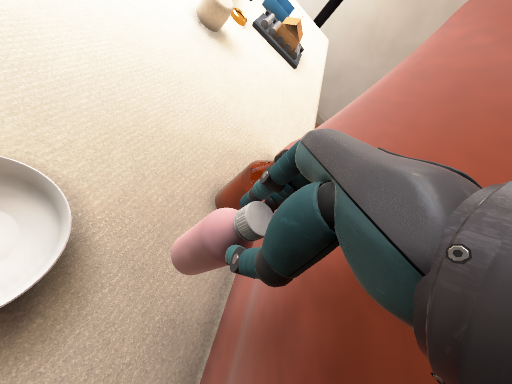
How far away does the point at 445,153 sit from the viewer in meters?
0.180

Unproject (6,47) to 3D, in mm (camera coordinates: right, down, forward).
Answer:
(-395, -229, 327)

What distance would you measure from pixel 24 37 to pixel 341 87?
2553 millimetres

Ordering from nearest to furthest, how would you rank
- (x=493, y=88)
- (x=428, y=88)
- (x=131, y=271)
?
(x=493, y=88) < (x=428, y=88) < (x=131, y=271)

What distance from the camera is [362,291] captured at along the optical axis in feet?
0.536

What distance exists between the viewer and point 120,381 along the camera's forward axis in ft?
0.847

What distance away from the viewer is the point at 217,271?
38.4cm

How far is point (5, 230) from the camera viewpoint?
249mm

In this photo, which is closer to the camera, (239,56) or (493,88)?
(493,88)

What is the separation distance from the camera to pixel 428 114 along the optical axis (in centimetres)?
22.1

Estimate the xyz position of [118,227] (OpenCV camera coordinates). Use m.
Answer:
(-0.213, 0.055, 0.321)

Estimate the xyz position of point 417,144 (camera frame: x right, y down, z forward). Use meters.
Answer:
(0.162, -0.048, 0.207)

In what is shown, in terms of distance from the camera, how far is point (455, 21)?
0.295 m

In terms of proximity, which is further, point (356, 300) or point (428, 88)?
point (428, 88)

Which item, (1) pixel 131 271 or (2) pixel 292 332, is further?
(1) pixel 131 271

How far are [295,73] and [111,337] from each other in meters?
1.082

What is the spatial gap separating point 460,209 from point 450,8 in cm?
267.6

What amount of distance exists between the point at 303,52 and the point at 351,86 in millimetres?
1440

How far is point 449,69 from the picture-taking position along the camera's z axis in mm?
241

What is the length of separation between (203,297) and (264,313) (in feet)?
0.493

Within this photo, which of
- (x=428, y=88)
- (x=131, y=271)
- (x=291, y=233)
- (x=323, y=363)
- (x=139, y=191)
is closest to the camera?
(x=291, y=233)

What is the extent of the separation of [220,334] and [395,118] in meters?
0.397

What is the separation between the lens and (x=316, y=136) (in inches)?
4.35
